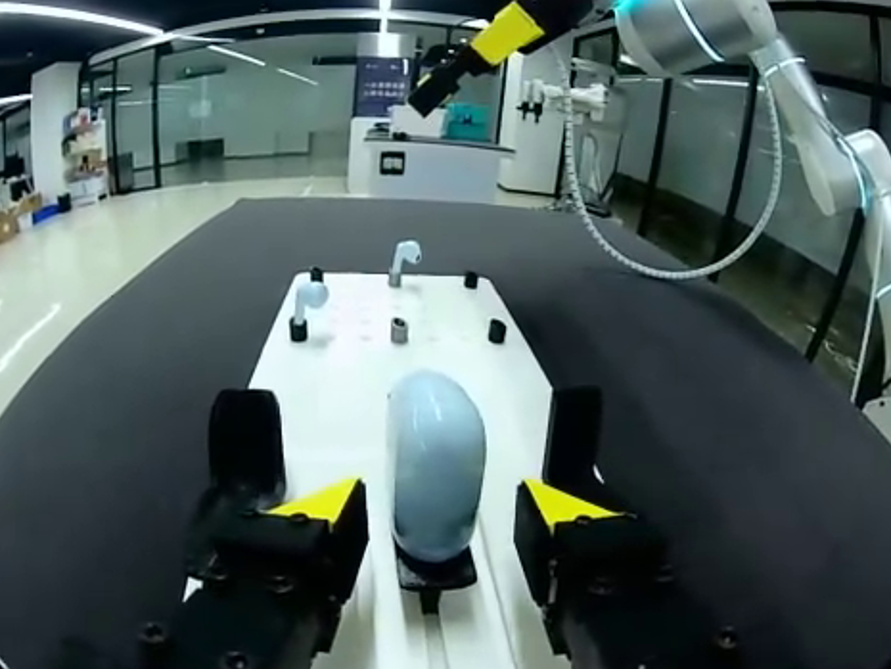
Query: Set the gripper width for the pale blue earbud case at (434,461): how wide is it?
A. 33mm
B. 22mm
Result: B.
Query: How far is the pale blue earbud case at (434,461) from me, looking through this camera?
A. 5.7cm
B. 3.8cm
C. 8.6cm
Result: C.
